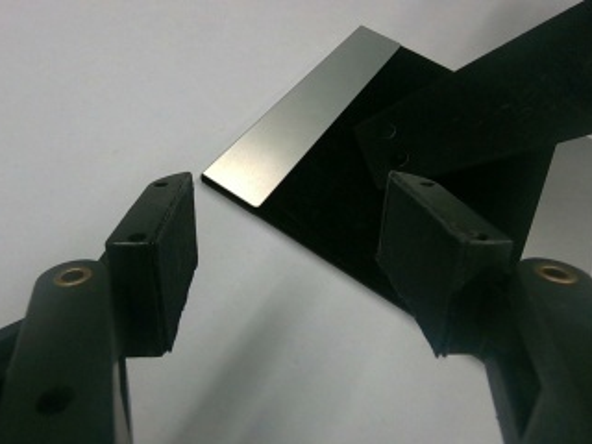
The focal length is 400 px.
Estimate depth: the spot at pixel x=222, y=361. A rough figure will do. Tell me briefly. Estimated at 132 millimeters.
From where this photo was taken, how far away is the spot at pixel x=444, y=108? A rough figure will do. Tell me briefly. 175 millimeters.
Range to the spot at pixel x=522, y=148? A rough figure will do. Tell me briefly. Approximately 156 millimeters.
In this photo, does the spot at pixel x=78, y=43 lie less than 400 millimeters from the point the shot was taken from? yes
